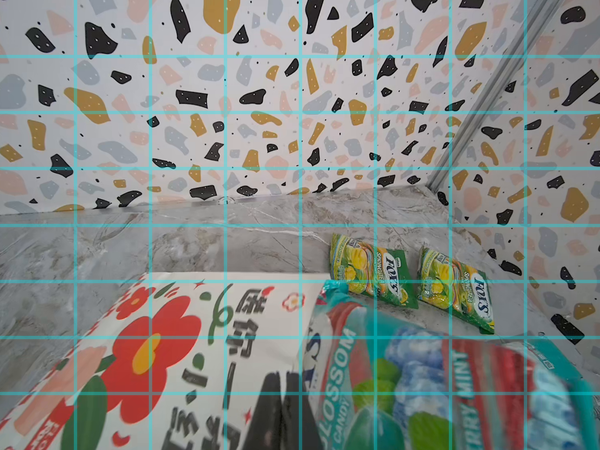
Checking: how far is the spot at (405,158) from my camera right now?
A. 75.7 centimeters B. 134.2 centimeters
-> A.
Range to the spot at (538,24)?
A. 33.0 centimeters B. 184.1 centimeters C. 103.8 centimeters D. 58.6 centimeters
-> D.
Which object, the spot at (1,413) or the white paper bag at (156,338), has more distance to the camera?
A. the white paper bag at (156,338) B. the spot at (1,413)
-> B.
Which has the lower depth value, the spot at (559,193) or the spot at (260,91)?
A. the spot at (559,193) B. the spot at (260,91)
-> B.
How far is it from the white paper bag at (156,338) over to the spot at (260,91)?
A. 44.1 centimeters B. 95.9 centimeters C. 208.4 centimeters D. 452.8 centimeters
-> A.
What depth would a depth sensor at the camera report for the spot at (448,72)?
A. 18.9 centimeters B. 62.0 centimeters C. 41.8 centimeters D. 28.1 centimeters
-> B.
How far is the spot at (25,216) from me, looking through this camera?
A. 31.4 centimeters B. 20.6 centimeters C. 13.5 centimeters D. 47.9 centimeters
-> D.
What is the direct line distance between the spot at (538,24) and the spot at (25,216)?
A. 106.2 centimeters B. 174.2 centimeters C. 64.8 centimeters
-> A.
